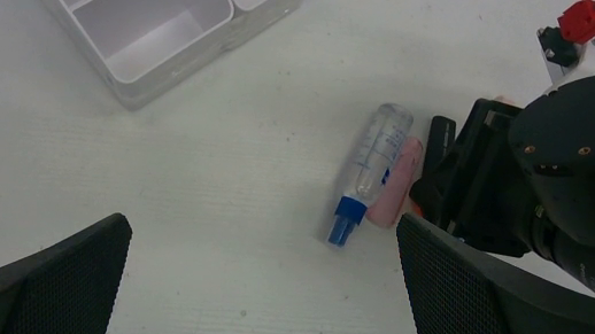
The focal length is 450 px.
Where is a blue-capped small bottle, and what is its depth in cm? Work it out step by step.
Pixel: (373, 158)
Edge pixels: (332, 244), (399, 105)
Size in the image = sqrt((399 - 332)^2 + (244 - 105)^2) = 154 px
True size: about 12.8 cm
Depth = focal length * true size / size in the image = 450 * 12.8 / 154 = 37.4 cm
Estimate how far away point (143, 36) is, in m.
0.353
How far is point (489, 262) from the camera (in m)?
0.101
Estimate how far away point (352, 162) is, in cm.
38.6
